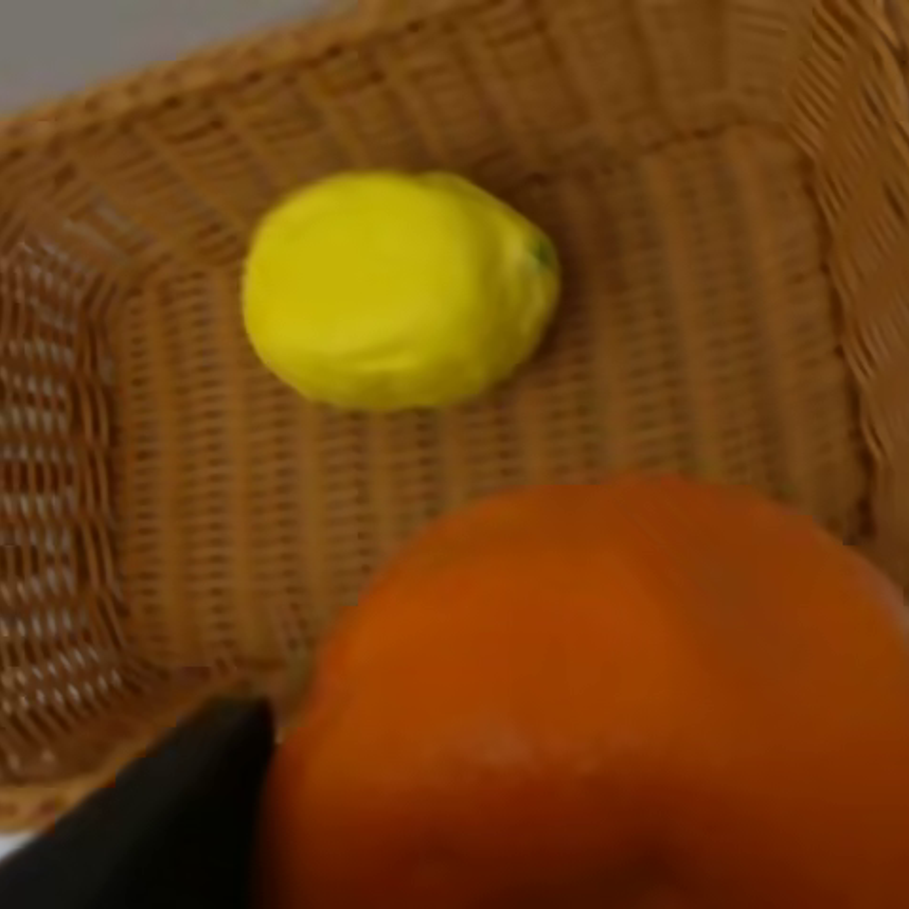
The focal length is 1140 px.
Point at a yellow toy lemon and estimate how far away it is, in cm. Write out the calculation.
Location: (400, 292)
Opposite edges: (243, 291), (557, 291)
Size in pixels = 557 - 243 = 314 px
True size: about 8.1 cm
Depth = focal length * true size / size in pixels = 1140 * 8.1 / 314 = 29.4 cm
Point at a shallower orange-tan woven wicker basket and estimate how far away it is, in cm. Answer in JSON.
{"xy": [741, 171], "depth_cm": 33.1}
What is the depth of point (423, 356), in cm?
29.1
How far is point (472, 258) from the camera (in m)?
0.29
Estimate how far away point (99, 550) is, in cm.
35.6
